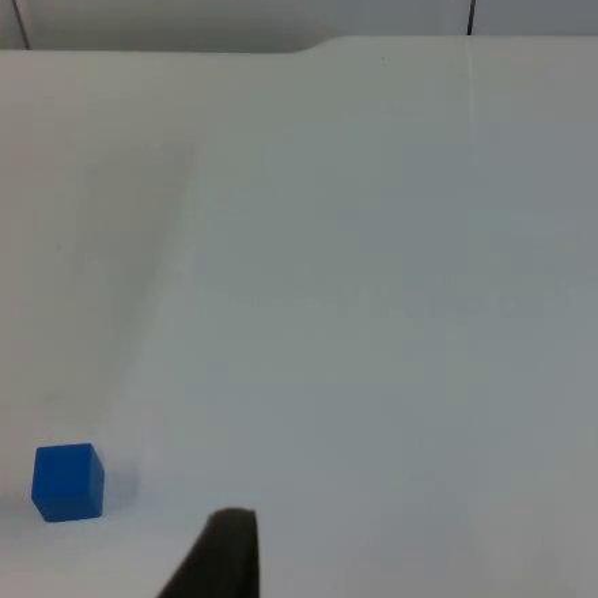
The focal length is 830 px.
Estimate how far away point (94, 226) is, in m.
0.58
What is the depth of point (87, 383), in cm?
49.1
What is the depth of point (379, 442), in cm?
45.7
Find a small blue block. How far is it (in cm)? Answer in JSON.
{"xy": [68, 470], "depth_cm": 42.0}
